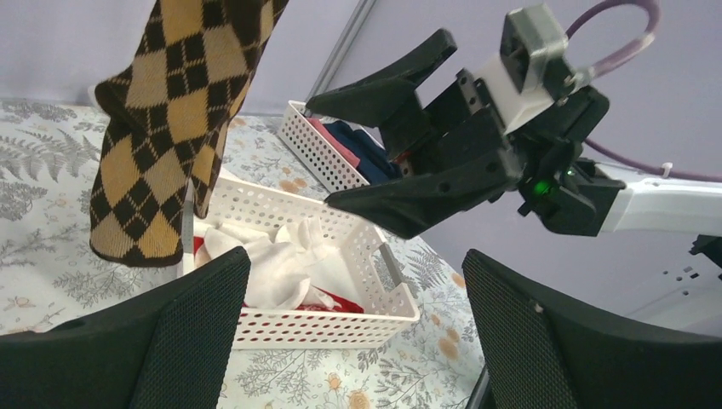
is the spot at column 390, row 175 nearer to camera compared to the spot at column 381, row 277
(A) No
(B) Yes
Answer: (A)
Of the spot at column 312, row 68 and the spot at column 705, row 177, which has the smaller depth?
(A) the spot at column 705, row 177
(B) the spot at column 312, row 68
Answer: (A)
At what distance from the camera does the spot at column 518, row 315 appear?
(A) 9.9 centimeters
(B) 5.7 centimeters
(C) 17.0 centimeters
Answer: (A)
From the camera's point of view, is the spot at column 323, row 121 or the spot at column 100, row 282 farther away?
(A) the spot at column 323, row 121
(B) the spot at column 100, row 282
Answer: (A)
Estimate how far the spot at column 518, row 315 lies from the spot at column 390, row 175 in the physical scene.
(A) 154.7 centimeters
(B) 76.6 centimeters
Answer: (B)
